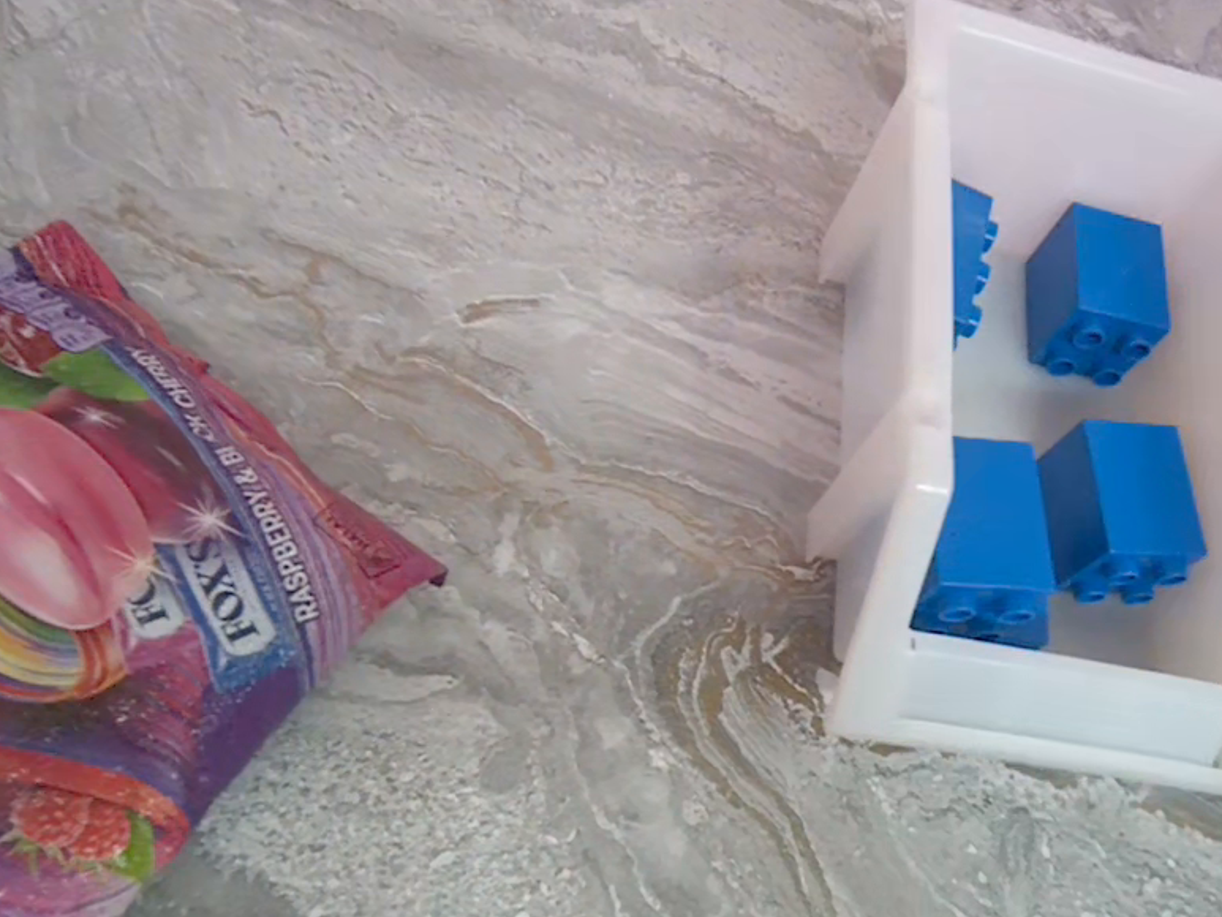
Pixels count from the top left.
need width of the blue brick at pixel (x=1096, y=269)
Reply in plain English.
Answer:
From the image, the width of the blue brick at pixel (x=1096, y=269) is estimated at 4.2 cm.
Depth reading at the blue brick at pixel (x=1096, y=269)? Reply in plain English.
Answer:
The estimated depth of the blue brick at pixel (x=1096, y=269) from the camera is 32.9 cm.
